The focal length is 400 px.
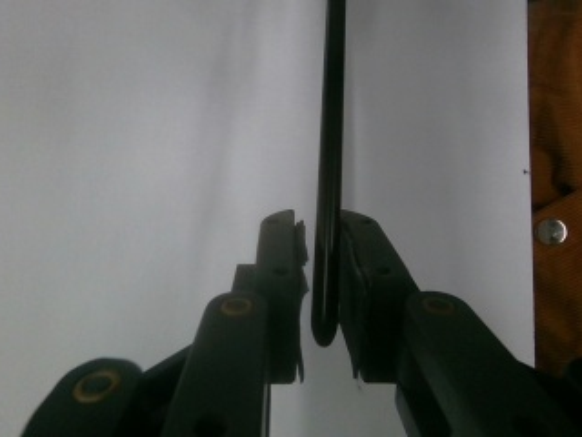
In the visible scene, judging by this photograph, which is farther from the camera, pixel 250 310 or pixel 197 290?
pixel 197 290

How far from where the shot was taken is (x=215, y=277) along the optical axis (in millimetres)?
158

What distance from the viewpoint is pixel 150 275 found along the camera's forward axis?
0.156 meters

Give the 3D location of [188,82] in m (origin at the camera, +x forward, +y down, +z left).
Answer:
(0.168, -0.058, 0.044)

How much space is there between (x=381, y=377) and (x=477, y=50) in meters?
0.164

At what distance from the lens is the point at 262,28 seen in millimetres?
174

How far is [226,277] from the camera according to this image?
15.9 centimetres

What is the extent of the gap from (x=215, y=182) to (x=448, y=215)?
0.100m

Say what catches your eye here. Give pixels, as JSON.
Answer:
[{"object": "rod", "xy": [330, 164]}]

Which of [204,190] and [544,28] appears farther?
[544,28]

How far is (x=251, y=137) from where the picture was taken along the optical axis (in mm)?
167

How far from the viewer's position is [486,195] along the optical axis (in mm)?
173

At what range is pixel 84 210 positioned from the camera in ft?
0.515

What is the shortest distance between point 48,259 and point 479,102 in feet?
0.639

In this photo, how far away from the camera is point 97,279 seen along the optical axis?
0.505 ft

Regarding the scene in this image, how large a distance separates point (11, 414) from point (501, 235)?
0.208 metres

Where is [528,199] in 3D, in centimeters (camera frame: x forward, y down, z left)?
(17.4, -0.8, -10.3)

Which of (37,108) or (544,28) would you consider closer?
(37,108)
